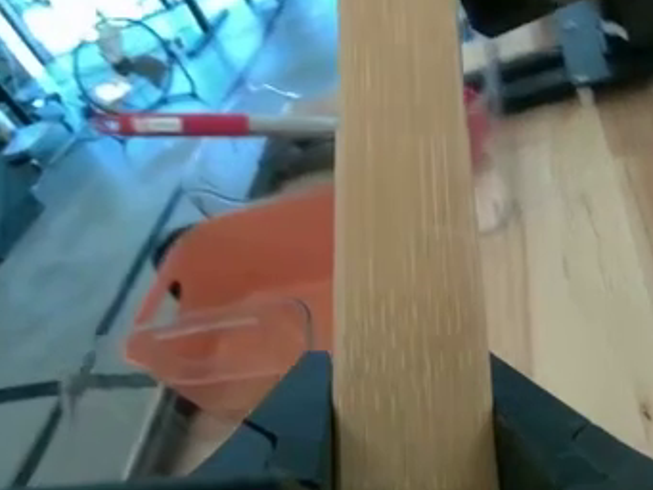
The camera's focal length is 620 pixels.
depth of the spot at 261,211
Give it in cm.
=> 46.7
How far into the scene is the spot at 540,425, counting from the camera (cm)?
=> 7.4
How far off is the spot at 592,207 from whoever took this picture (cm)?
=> 42.9
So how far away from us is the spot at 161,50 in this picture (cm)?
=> 376.1
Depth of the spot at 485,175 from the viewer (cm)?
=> 51.2
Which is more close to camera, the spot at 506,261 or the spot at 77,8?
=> spot at 506,261
